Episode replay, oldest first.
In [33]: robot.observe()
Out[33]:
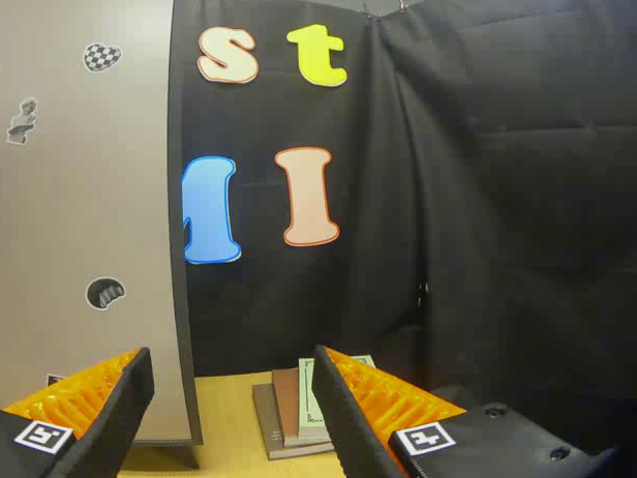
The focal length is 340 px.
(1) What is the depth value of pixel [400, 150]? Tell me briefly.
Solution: Pixel [400, 150] appears at a camera distance of 913 mm.
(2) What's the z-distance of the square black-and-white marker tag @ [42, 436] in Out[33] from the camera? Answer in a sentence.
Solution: The square black-and-white marker tag @ [42, 436] in Out[33] has a depth from the camera of 50 mm.
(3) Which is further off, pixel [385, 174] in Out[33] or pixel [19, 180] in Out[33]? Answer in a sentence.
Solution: Measured from the camera, the farther of pixel [385, 174] in Out[33] and pixel [19, 180] in Out[33] is pixel [385, 174] in Out[33].
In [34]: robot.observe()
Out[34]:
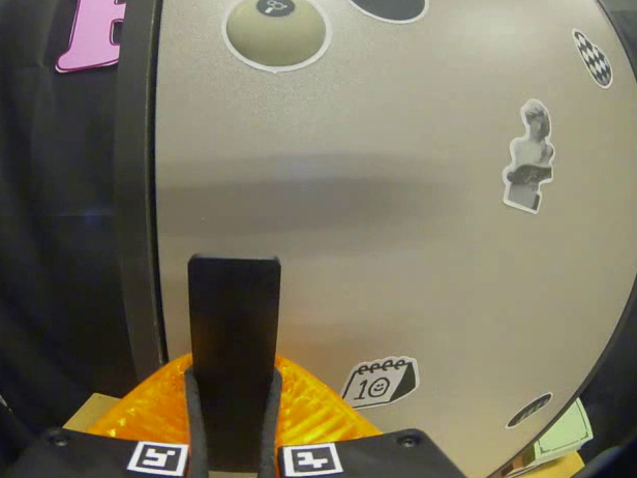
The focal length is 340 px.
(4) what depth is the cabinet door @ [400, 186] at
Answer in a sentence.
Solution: Seen from the camera, the cabinet door @ [400, 186] lies at a depth of 135 mm.
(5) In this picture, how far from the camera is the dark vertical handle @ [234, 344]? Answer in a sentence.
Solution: The dark vertical handle @ [234, 344] has a depth from the camera of 100 mm.
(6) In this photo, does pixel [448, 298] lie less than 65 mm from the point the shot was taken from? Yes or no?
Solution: no
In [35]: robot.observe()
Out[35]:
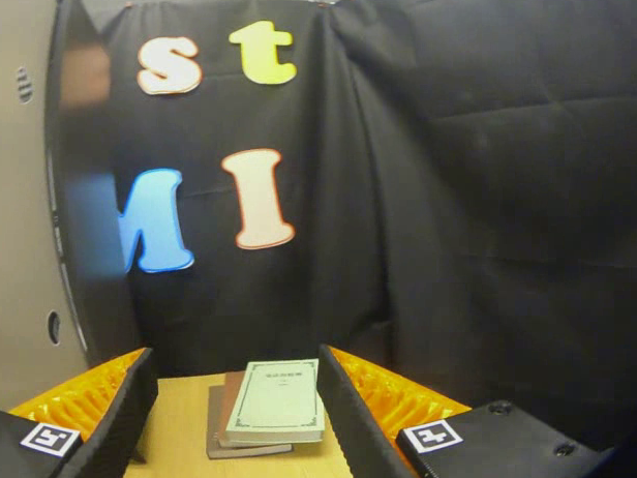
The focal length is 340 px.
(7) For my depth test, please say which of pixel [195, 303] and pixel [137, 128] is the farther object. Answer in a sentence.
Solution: Between pixel [195, 303] and pixel [137, 128], the object deeper in the scene is pixel [195, 303].
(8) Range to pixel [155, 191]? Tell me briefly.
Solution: The range from the camera to pixel [155, 191] is 761 mm.
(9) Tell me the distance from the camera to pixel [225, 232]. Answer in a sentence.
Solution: Relative to the camera, pixel [225, 232] sits at a depth of 877 mm.
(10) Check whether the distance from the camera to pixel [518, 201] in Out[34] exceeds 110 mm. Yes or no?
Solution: yes
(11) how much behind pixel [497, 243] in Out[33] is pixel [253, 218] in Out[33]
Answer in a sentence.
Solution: Pixel [253, 218] in Out[33] sits deeper in the scene than pixel [497, 243] in Out[33], by 240 mm.
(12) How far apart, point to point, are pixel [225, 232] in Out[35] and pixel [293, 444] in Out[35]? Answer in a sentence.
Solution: From pixel [225, 232] in Out[35] to pixel [293, 444] in Out[35] it is 627 mm.
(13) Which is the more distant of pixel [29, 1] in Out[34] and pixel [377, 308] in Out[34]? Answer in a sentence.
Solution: Measured from the camera, the farther of pixel [29, 1] in Out[34] and pixel [377, 308] in Out[34] is pixel [29, 1] in Out[34].
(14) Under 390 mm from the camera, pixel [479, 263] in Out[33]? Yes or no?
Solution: no
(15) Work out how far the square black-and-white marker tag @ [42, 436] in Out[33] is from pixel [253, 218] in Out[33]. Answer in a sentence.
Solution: The distance from the square black-and-white marker tag @ [42, 436] in Out[33] to pixel [253, 218] in Out[33] is 873 mm.
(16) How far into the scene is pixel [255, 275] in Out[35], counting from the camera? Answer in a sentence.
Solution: Measured from the camera, pixel [255, 275] in Out[35] is 915 mm away.
